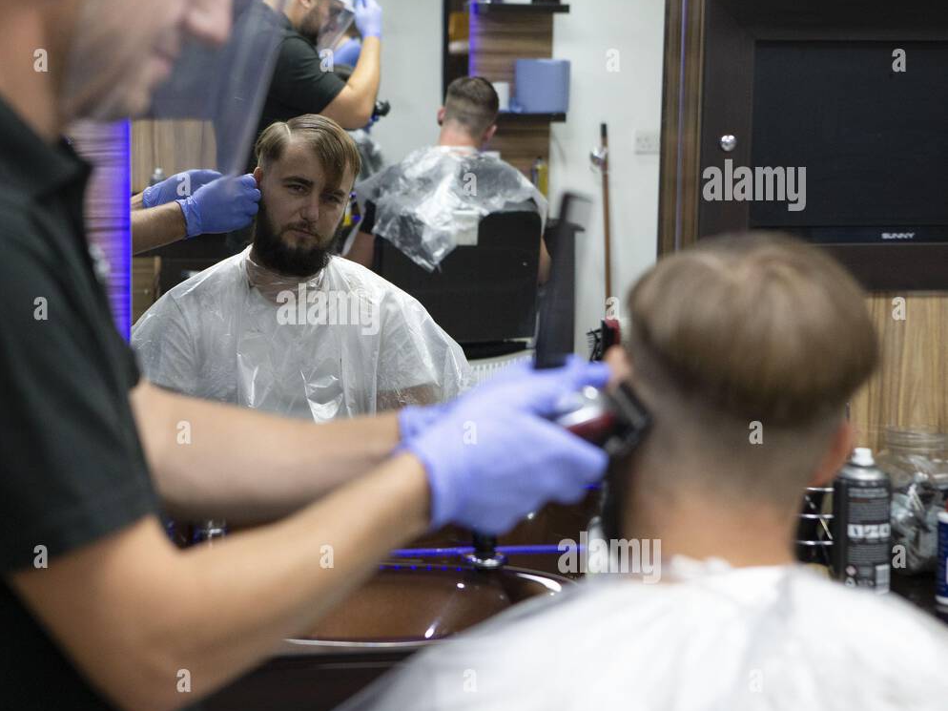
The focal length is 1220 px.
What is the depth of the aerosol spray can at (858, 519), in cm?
197.7
